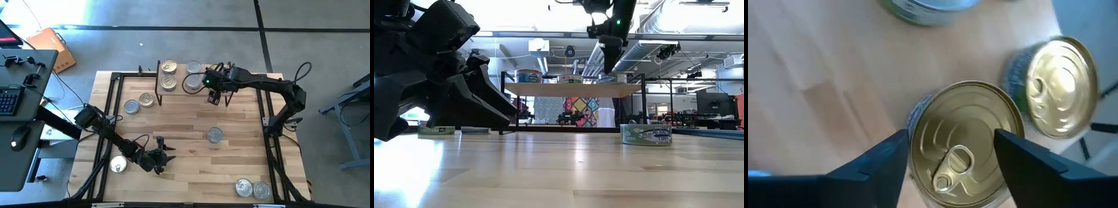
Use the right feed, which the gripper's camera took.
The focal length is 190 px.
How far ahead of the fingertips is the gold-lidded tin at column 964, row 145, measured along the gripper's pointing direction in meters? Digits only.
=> 0.040
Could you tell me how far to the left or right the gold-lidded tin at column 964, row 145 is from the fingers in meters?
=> 0.013 to the right
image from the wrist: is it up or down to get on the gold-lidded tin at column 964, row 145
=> down
